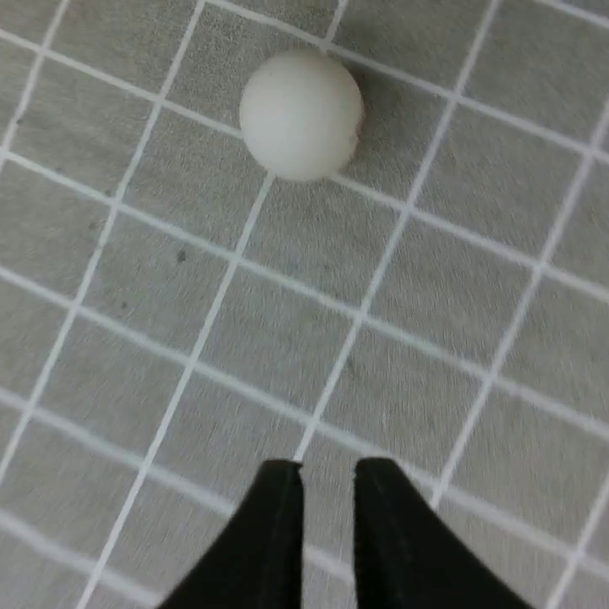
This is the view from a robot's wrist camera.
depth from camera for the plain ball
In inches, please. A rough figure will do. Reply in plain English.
Around 9 inches.

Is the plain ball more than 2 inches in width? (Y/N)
N.

